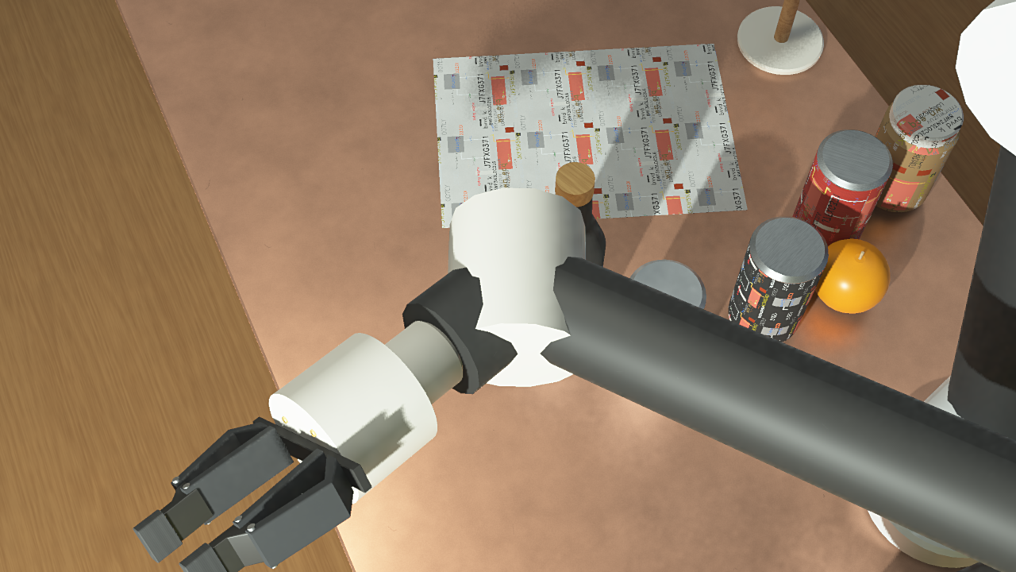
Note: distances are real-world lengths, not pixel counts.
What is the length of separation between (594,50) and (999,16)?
2.299 feet

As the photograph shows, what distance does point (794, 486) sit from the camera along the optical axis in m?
1.046

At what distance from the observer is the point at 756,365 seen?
0.713 m

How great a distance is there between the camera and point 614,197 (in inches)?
46.95

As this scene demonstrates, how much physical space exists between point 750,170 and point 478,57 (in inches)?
12.09

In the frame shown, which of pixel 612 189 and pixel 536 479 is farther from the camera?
pixel 612 189

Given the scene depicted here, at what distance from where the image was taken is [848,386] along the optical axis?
27.60 inches

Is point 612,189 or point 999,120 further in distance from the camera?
point 612,189

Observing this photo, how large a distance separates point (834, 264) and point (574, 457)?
29.0 cm

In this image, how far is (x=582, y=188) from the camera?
36.19 inches

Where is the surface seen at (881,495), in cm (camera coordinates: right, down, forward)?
(20.9, 11.7, 68.4)

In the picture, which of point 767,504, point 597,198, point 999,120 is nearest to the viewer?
point 999,120

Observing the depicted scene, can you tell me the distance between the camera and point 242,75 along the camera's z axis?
1.266 metres

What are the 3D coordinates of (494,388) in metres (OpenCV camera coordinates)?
(-0.012, 0.092, 1.091)

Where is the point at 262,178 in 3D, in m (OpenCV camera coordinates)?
(-0.242, -0.106, 1.203)

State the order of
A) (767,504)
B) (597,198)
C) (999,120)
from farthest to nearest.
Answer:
1. (597,198)
2. (767,504)
3. (999,120)

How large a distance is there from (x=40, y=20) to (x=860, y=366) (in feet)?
5.706

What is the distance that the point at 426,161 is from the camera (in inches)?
47.76

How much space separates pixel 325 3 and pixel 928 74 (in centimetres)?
129.7

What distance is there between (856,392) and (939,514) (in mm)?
80

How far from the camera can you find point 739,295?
1.078 meters

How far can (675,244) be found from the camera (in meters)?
1.166

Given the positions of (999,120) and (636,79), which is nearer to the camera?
(999,120)
